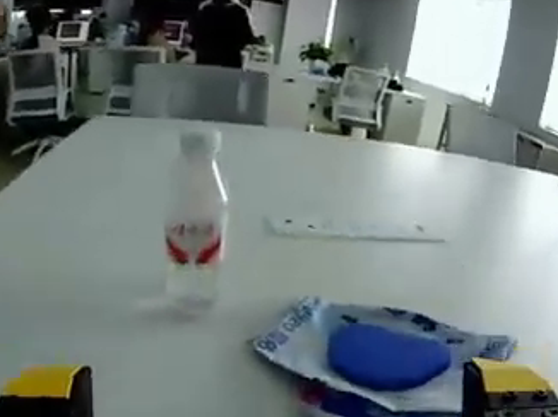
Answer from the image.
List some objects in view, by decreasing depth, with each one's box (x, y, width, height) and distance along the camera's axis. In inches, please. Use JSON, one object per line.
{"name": "green potted plant", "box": [300, 41, 32, 32], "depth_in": 136.3}
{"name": "office chair", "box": [330, 67, 60, 68], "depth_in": 126.3}
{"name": "computer monitor", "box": [163, 21, 24, 25], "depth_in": 114.0}
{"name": "computer monitor", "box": [56, 21, 33, 23], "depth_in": 107.4}
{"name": "office chair", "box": [7, 51, 61, 111], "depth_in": 82.9}
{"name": "office chair", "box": [130, 63, 139, 62], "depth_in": 42.0}
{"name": "clear plastic bottle", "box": [164, 130, 64, 179], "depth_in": 11.2}
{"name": "blue oval object", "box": [327, 325, 125, 66], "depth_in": 10.4}

